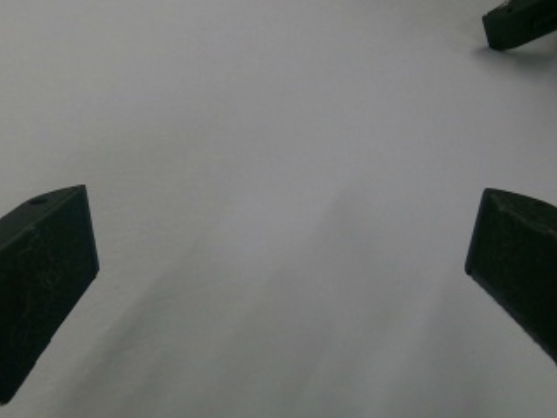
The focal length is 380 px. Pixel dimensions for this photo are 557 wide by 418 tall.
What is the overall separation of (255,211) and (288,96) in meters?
0.063

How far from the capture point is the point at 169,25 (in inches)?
7.59

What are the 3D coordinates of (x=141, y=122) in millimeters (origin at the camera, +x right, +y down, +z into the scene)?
(-59, -37, 160)

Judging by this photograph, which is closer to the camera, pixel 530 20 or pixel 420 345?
pixel 420 345

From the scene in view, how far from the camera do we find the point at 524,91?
20.2cm

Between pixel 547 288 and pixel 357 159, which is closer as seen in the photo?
pixel 547 288

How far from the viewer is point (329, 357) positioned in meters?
0.124

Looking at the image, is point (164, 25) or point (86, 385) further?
point (164, 25)

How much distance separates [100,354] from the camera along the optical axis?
114mm

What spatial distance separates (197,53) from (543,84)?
0.183 meters

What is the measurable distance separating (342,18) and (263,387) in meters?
0.190

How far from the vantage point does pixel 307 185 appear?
15.4 centimetres

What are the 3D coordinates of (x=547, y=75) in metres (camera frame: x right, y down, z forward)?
(0.145, -0.072, 0.211)

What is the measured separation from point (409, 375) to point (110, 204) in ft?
0.396

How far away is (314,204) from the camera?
15.1cm

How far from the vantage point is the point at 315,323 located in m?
0.129

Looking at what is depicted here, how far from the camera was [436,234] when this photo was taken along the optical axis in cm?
15.2
